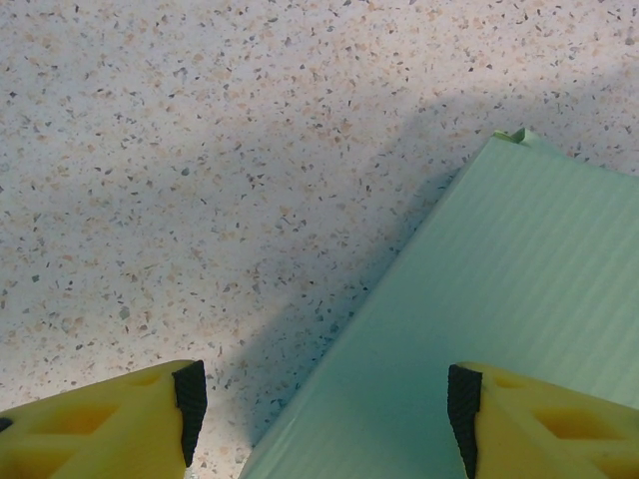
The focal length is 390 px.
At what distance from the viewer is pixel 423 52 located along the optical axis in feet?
0.559

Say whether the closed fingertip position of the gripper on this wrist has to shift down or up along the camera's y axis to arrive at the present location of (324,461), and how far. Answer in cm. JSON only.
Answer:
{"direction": "down", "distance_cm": 3.1}

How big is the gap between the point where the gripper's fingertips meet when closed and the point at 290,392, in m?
0.072

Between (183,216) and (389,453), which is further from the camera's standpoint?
(183,216)

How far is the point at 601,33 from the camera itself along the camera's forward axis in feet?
0.571

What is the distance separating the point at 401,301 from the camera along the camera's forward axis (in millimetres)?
120

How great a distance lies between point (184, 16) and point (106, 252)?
107 millimetres

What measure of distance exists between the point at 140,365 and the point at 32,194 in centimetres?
8.4

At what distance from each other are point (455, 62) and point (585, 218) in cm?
9.5

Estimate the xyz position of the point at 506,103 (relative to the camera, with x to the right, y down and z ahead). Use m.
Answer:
(0.083, -0.060, 0.170)

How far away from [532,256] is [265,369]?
4.22 inches

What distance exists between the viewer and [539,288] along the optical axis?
0.109 metres

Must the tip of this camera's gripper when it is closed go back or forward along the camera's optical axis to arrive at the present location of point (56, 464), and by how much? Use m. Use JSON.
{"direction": "back", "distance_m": 0.035}

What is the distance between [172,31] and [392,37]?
96 mm

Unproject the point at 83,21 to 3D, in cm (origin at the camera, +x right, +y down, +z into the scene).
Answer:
(-10.2, -9.4, 16.6)

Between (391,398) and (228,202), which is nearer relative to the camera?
(391,398)

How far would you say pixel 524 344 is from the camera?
0.106 meters

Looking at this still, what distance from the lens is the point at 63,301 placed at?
0.157 m

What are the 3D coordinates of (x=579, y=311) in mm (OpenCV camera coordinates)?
(71, 20, 104)

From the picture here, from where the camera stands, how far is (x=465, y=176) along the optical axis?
0.412 feet

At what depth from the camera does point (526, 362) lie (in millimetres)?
104

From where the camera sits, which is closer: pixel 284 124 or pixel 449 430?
pixel 449 430

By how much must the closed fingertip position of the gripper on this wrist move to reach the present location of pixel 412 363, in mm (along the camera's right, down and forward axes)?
(26, 2, 20)

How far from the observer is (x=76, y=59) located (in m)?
0.165

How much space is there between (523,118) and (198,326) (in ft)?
0.544
